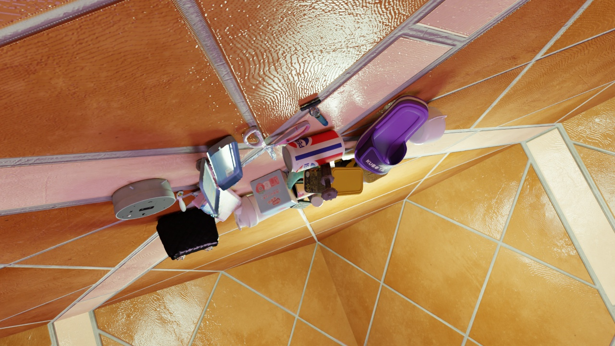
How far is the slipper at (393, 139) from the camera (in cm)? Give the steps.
Opposite edges: (424, 102), (361, 168)
True size across the view ≈ 22.1 cm
Apparent size = √((424 − 361)² + (168 − 102)²) = 91 px
Focal length ≈ 440 px
Distance from the camera = focal length × true size / apparent size = 440 × 22.1 / 91 = 106.9 cm
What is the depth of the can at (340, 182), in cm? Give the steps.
Opposite edges: (303, 182), (363, 181)
True size across the view ≈ 15.6 cm
Apparent size = √((363 − 303)² + (182 − 181)²) = 60 px
Distance from the camera = focal length × true size / apparent size = 440 × 15.6 / 60 = 114.4 cm
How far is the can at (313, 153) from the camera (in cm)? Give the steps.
Opposite edges: (283, 160), (343, 141)
True size across the view ≈ 14.4 cm
Apparent size = √((343 − 283)² + (160 − 141)²) = 63 px
Distance from the camera = focal length × true size / apparent size = 440 × 14.4 / 63 = 100.6 cm
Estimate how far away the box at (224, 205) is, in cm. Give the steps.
Opposite edges: (200, 193), (227, 218)
True size across the view ≈ 9.6 cm
Apparent size = √((227 − 200)² + (218 − 193)²) = 37 px
Distance from the camera = focal length × true size / apparent size = 440 × 9.6 / 37 = 114.2 cm
